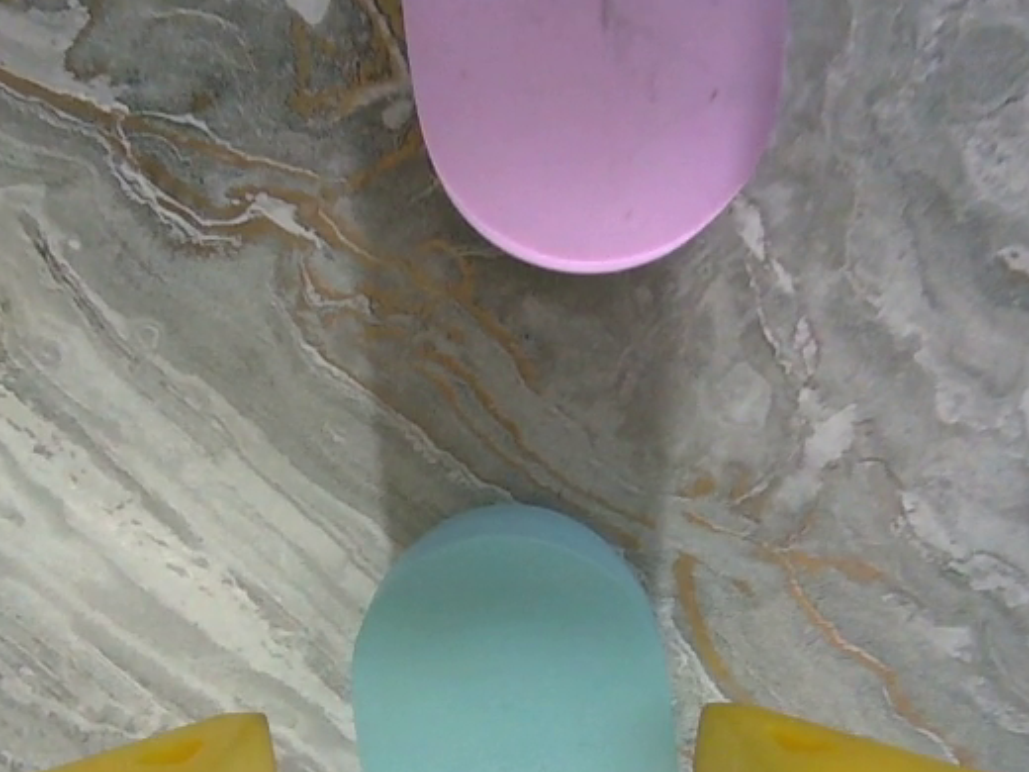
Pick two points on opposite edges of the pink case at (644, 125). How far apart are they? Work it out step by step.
True size ~ 3.8 cm
Opposite edges: (420, 125), (772, 125)
Size in pixels = 772 - 420 = 352 px
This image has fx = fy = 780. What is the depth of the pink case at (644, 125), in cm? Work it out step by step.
Distance = focal length * true size / size in pixels = 780 * 3.8 / 352 = 8.4 cm
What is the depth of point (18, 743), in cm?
13.1
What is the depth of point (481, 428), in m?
0.12
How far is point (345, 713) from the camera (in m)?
0.12
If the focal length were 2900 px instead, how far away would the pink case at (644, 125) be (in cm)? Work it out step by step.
Distance = focal length * true size / size in pixels = 2900 * 3.8 / 352 = 31.3 cm
